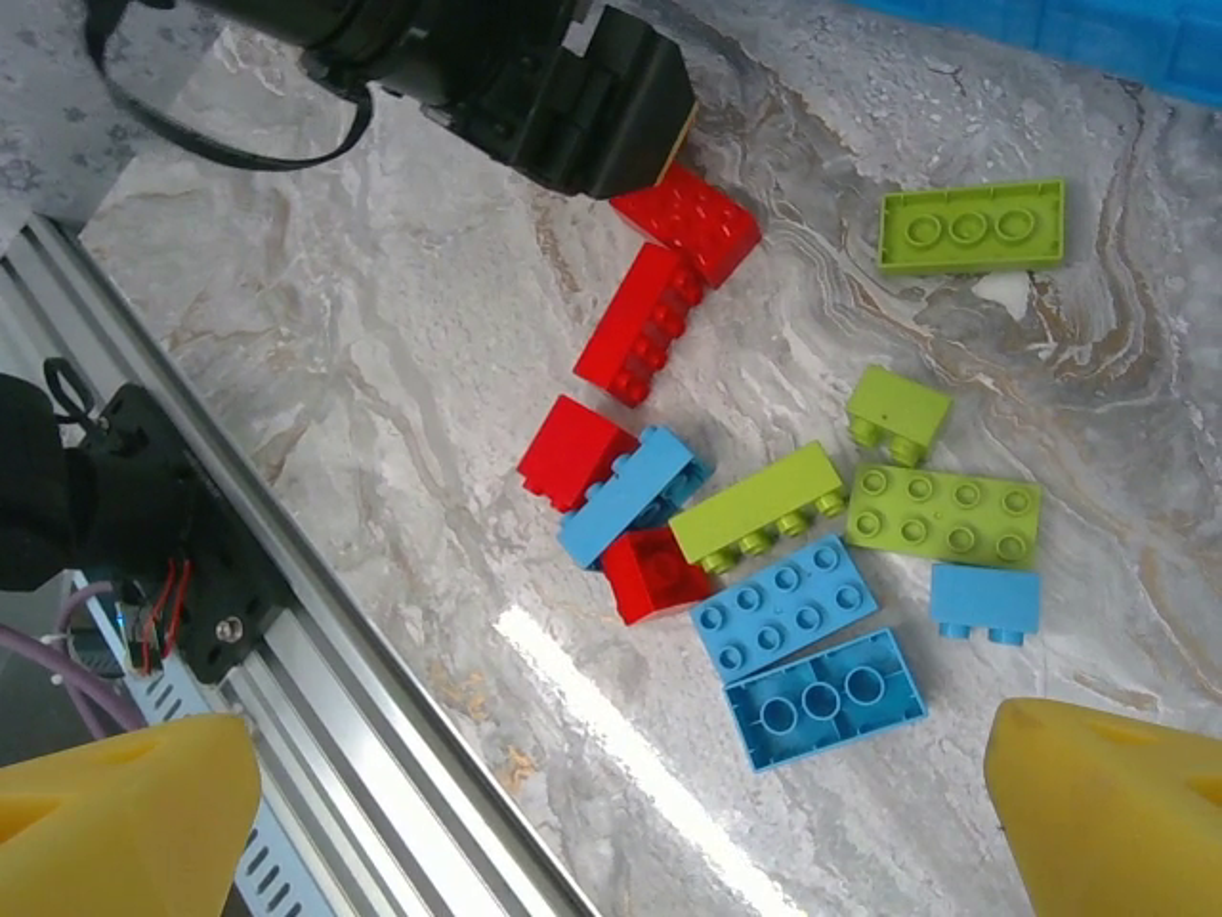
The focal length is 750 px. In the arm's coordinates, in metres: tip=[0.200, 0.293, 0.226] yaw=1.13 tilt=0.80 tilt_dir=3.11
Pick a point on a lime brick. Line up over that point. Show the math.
Lime brick: pixel (927, 514)
Going straight down, the gripper lands at: (828, 689)
Error right in the picture ≈ 0.040 m
Error up in the picture ≈ 0.060 m
Picture right, in the arm's axes = (cos(yaw), sin(yaw)) = (cos(1.13), sin(1.13)) = (0.427, 0.904)
Picture up, in the arm's axes = (-sin(yaw), cos(yaw)) = (-0.904, 0.427)
Move = error right * picture right + error up * picture up = 0.040 * (0.427, 0.904) + 0.060 * (-0.904, 0.427) = (-0.037, 0.062) m
New position = tip + move = (0.200, 0.293) + (-0.037, 0.062) = (0.163, 0.355) m
Length of the move = sqrt((-0.037)^2 + 0.062^2) = 0.072 m
Lined up to begin with (within 0.02 m)? 0.072 >= 0.02, so no
